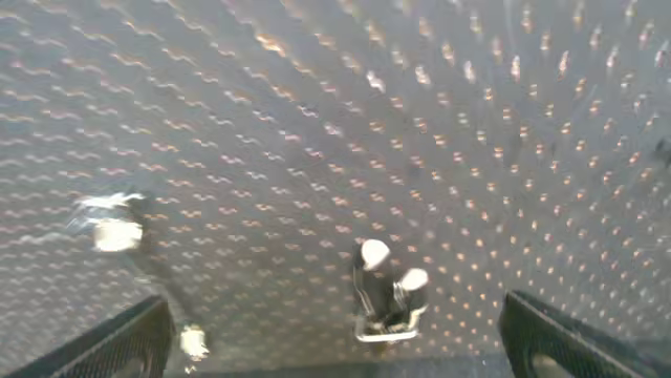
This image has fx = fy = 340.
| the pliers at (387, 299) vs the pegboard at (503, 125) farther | the pliers |
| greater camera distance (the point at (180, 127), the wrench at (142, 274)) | the wrench at (142, 274) |
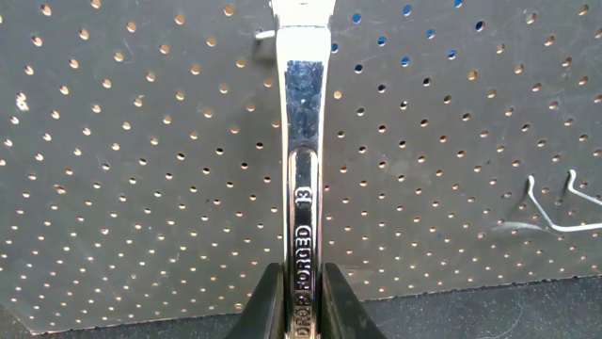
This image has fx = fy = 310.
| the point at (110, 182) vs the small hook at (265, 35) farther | the point at (110, 182) |
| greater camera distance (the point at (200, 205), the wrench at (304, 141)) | the point at (200, 205) |
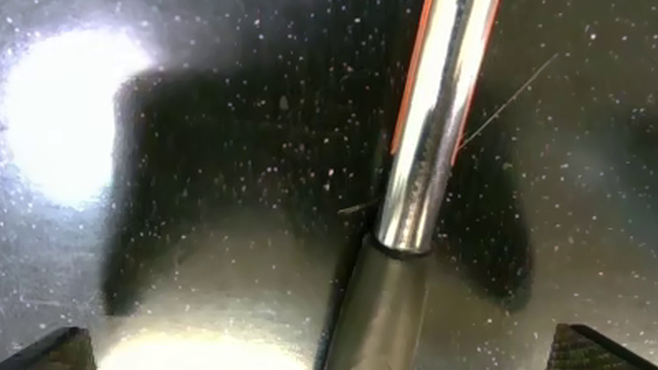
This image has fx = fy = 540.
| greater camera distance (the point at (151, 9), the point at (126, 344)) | the point at (126, 344) |
